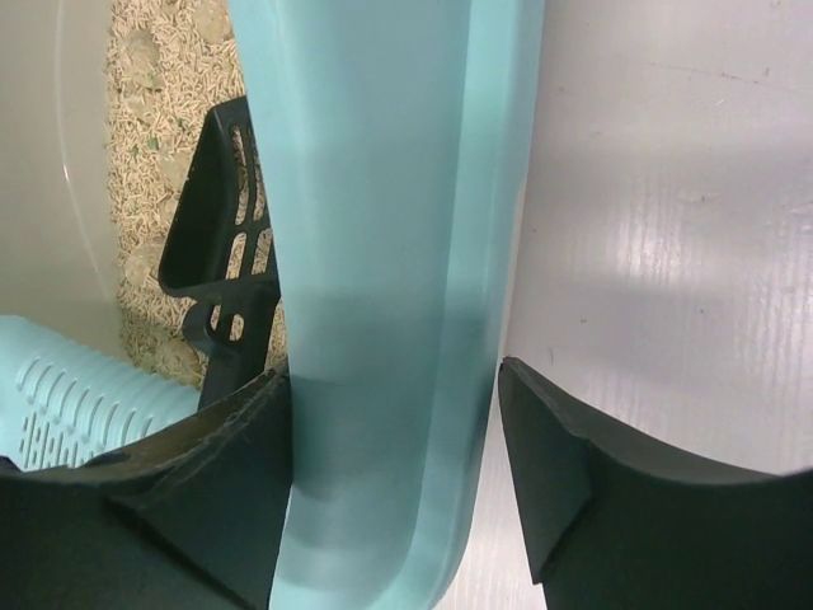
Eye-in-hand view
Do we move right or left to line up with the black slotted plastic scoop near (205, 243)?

left

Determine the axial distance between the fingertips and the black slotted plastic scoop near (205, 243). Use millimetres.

approximately 98 millimetres

